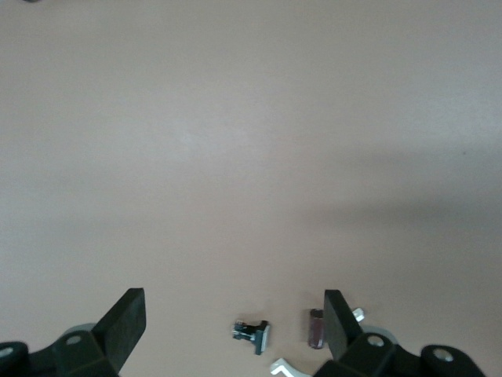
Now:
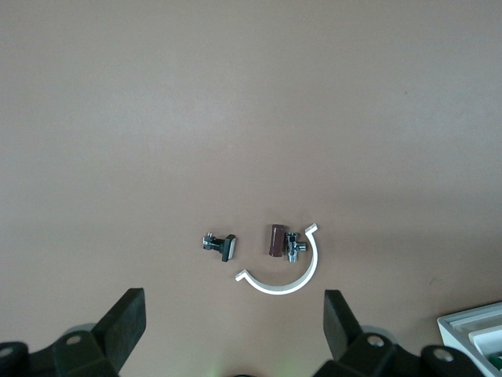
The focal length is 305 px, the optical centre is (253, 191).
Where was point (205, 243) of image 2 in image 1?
[235, 333]
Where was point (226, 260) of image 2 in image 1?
[259, 353]
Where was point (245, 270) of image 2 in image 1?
[281, 359]
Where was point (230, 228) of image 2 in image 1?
[262, 313]
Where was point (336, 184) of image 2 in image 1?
[384, 262]
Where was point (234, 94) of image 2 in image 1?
[258, 166]
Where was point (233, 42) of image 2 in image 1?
[252, 108]
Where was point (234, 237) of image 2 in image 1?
[267, 324]
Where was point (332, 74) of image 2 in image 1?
[372, 137]
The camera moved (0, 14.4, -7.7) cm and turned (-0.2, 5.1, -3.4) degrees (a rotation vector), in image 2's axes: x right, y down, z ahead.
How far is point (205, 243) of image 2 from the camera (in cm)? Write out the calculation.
Same point in image 1: (235, 333)
Lens distortion: small
With the camera's turn undone = (235, 333) rotated by (0.2, -5.1, 3.4) degrees = (199, 331)
Parallax in y = 331 − 243 = 88 px
Pixels from centre = 331 − 191 = 140 px
Depth = (focal length × move down − pixels from centre × move ahead) ÷ parallax = (305 × 14.4 − 140 × (-7.7)) ÷ 88 = (4392 − (-1078)) ÷ 88 = 5470 ÷ 88 = 62.2 cm
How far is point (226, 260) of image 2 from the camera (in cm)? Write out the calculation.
Same point in image 1: (259, 353)
Lens distortion: small
With the camera's turn undone = (259, 353) rotated by (0.2, -5.1, 3.4) degrees = (222, 351)
Parallax in y = 351 − 260 = 91 px
Pixels from centre = 351 − 191 = 160 px
Depth = (focal length × move down − pixels from centre × move ahead) ÷ parallax = (305 × 14.4 − 160 × (-7.7)) ÷ 91 = (4392 − (-1232)) ÷ 91 = 5624 ÷ 91 = 61.8 cm
